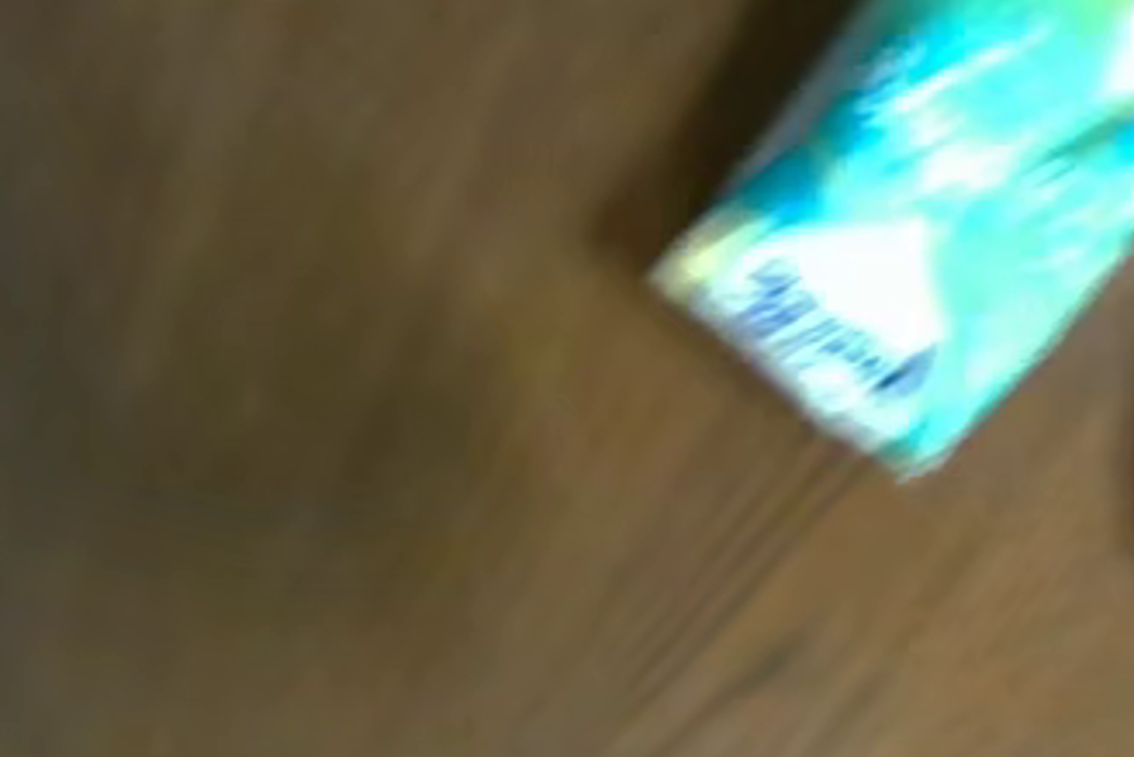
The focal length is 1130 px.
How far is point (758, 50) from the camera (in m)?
0.182
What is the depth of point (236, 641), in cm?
23.3
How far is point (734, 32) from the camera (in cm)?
18.2
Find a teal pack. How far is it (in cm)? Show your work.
Location: (1045, 74)
Edge pixels: (830, 54), (1112, 272)
Span in the image = sqrt((1112 - 830)^2 + (272 - 54)^2) = 356 px
Real span ≈ 5.1 cm
Distance = focal length * real span / span in the image = 1130 * 5.1 / 356 = 16.2 cm
